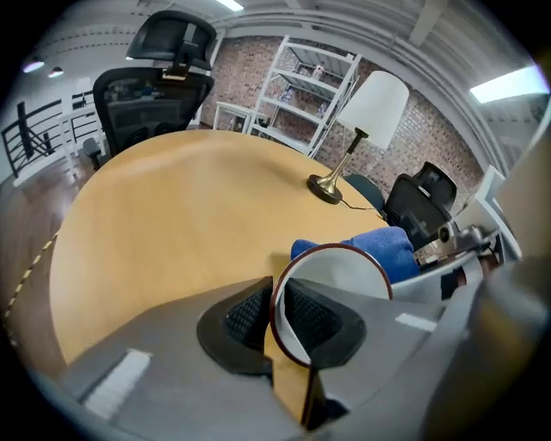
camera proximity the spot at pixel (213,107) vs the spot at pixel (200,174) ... The spot at pixel (200,174).
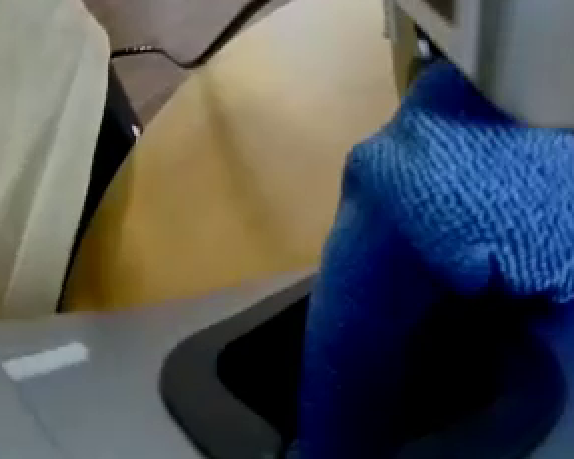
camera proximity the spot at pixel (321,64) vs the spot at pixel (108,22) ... The spot at pixel (321,64).
